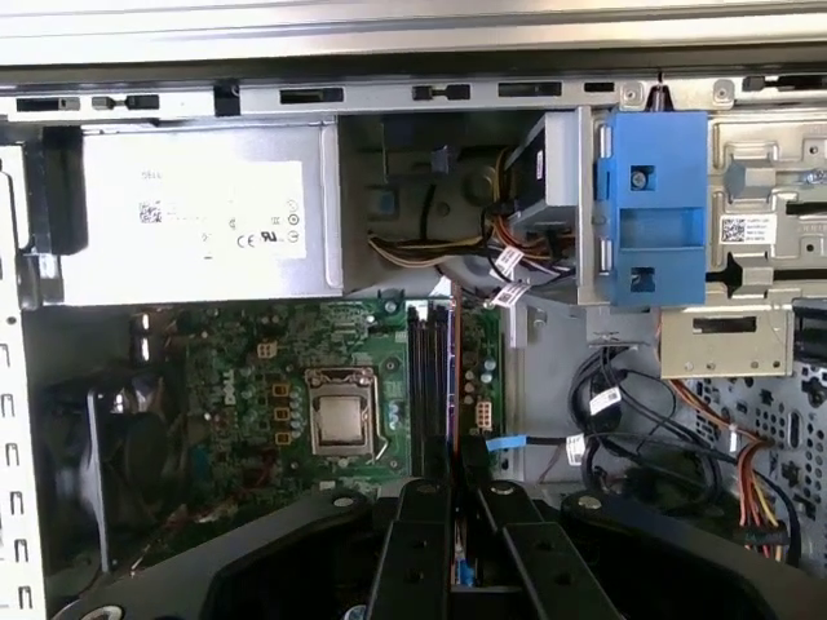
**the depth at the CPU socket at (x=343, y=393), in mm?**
377

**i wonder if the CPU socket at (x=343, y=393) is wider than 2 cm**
Yes.

